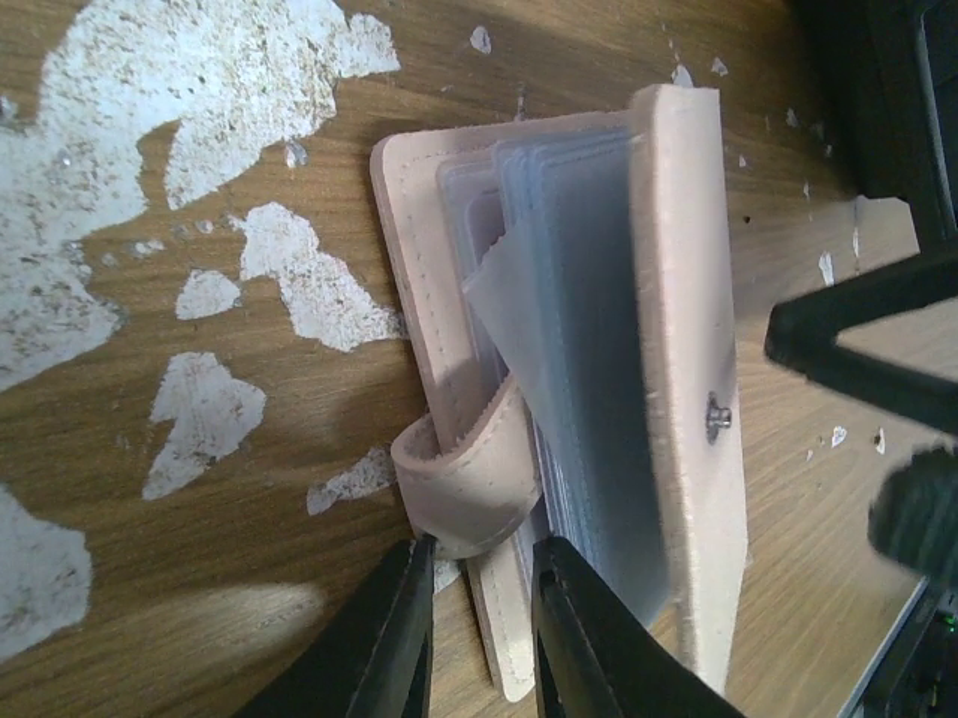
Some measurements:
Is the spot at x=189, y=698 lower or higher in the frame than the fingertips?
lower
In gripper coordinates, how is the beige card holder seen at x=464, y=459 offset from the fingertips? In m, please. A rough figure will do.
0.00 to the left, 0.03 up, 0.01 back
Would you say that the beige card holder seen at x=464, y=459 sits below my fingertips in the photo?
no
